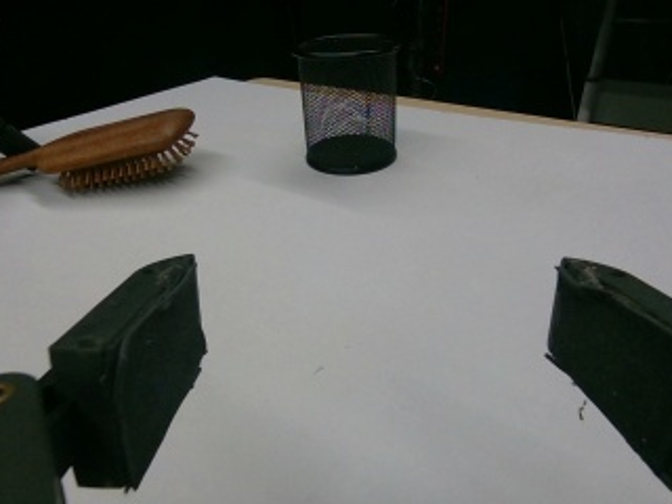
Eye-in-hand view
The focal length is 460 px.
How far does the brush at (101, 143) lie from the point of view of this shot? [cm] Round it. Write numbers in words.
Thirty-seven centimetres.
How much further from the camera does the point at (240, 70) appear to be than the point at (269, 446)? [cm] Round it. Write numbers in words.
One hundred forty-seven centimetres.
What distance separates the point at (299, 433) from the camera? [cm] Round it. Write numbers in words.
Eighteen centimetres.
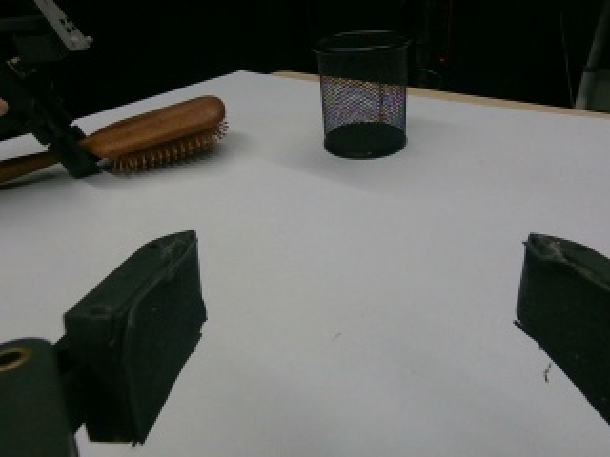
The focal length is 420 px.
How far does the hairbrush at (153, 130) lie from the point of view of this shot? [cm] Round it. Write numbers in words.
Thirty-nine centimetres.
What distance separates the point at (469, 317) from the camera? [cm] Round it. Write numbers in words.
Twenty-one centimetres.
